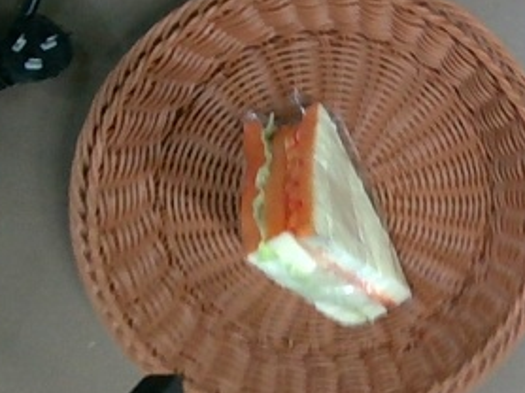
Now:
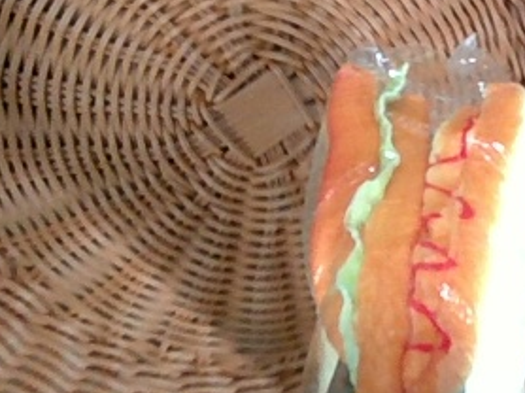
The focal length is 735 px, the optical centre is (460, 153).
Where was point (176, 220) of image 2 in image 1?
hidden
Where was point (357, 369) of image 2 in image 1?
moved
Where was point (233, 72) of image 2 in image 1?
hidden
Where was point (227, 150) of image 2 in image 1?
hidden
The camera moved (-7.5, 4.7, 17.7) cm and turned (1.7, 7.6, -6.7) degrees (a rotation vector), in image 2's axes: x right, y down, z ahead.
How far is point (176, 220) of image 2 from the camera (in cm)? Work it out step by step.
In image 1: hidden, so can't triangulate
Depth by eye: about 28.5 cm
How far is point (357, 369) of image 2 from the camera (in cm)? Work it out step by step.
In image 1: it moved, so can't triangulate
Depth by eye: about 13.2 cm
